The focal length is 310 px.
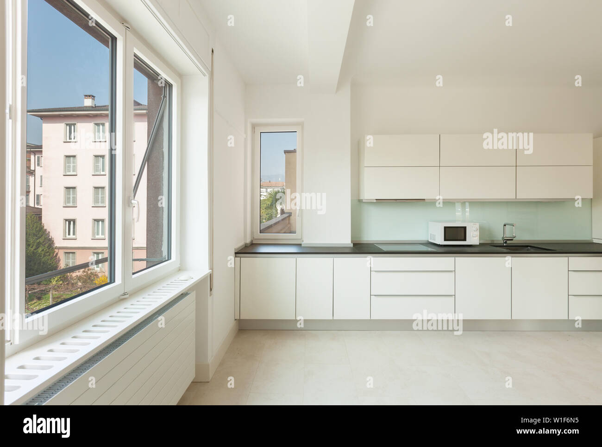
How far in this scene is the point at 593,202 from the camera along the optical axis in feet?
12.5

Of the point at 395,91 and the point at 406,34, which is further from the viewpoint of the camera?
the point at 395,91

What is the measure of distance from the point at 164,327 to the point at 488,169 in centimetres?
354

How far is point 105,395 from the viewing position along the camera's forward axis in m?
1.16

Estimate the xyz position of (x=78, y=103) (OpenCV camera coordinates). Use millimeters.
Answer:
(-973, -526, 1379)

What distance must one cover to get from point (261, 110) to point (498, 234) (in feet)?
10.7

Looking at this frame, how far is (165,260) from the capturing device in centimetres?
229

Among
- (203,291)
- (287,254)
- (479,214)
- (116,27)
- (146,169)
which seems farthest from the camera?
(479,214)

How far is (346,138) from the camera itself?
3.62m

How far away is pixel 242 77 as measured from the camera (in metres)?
3.53

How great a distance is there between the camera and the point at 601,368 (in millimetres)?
2547

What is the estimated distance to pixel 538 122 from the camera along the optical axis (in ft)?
12.5

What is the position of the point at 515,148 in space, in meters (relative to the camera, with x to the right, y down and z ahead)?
(2.39, -0.84, 3.52)

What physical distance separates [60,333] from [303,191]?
2.85 m

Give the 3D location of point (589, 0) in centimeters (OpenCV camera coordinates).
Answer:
(198, -153, 216)

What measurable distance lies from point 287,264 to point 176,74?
1961mm

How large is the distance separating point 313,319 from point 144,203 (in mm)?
2115

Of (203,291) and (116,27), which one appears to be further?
(203,291)

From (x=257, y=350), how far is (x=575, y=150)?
3.98 metres

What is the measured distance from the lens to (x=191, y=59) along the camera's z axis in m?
2.14

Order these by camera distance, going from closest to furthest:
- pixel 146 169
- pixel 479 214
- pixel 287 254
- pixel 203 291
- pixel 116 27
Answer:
pixel 116 27 → pixel 146 169 → pixel 203 291 → pixel 287 254 → pixel 479 214

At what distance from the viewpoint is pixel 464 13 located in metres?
2.31

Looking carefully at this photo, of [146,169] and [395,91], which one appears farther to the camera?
[395,91]
